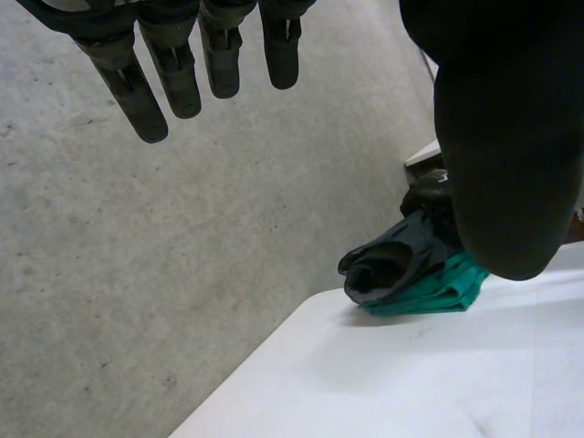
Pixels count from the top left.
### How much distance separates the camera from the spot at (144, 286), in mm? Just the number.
656

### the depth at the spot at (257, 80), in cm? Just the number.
106.2

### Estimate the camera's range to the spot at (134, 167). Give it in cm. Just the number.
70.6

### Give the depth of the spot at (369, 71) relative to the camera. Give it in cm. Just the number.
169.6

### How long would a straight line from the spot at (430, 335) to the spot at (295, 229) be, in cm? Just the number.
53.8

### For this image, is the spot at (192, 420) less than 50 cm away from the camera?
No

